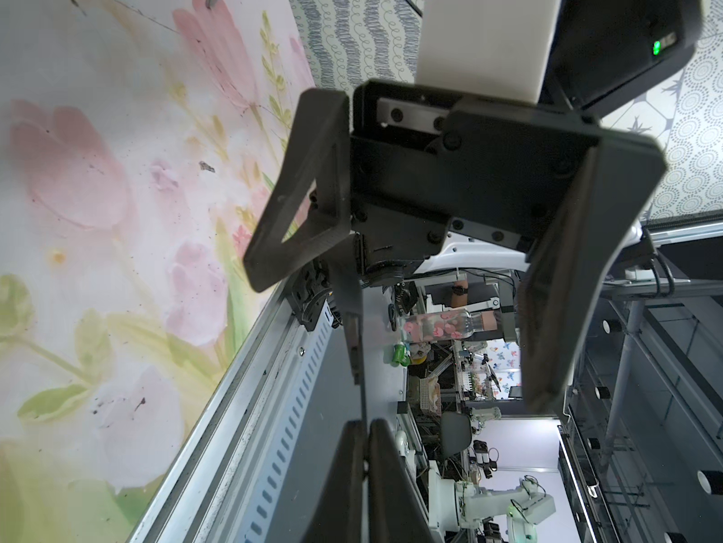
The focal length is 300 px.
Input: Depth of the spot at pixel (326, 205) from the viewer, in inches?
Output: ~5.7 inches.
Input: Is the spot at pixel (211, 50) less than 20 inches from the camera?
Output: Yep.
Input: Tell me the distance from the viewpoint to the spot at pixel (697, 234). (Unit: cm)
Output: ~63.9 centimetres.
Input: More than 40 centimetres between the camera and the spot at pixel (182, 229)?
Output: Nope.
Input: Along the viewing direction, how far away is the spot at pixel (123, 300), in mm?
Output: ~191 millimetres.
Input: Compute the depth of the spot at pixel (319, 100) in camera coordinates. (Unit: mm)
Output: ~119 millimetres.
